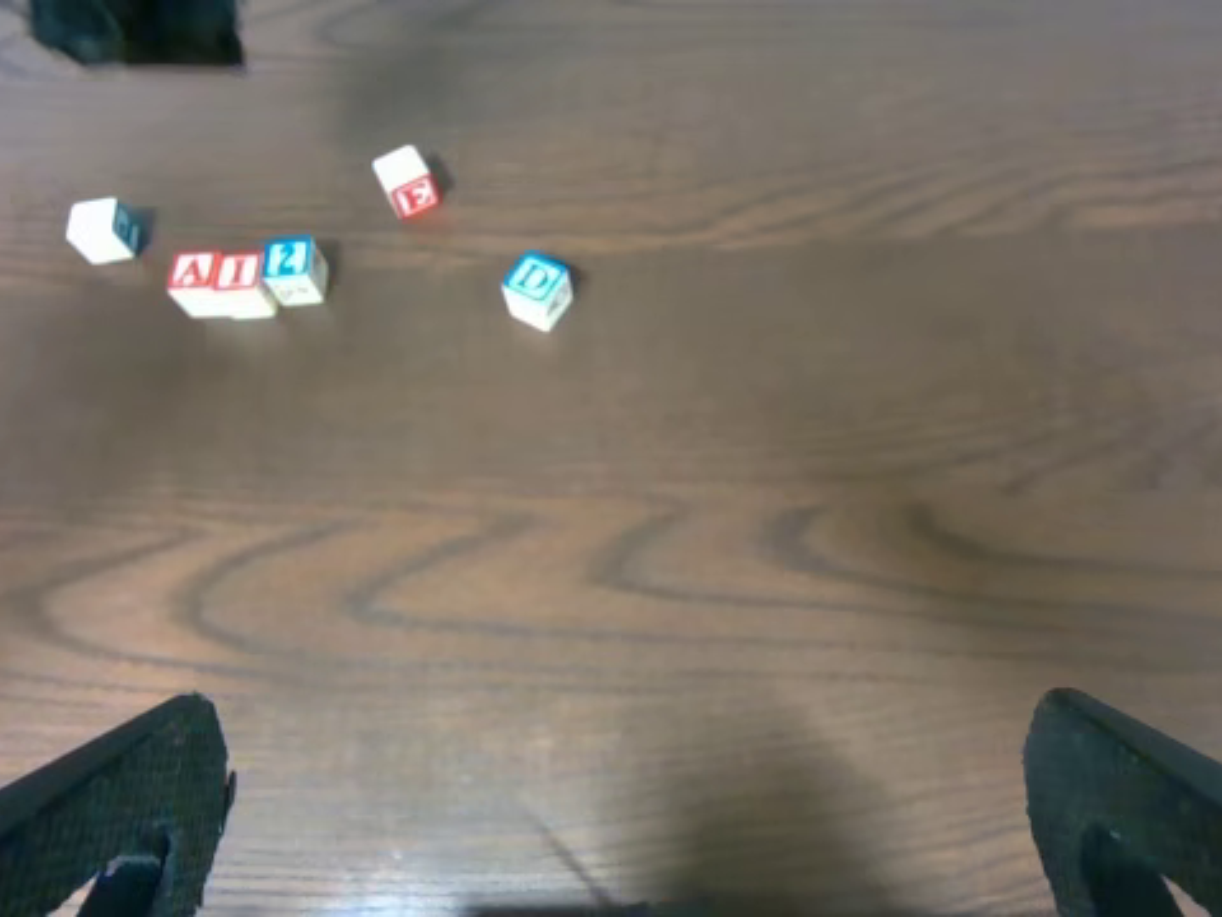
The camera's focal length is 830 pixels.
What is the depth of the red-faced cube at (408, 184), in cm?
51.6
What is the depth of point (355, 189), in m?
0.576
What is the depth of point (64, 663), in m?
0.448
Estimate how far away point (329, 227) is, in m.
0.563
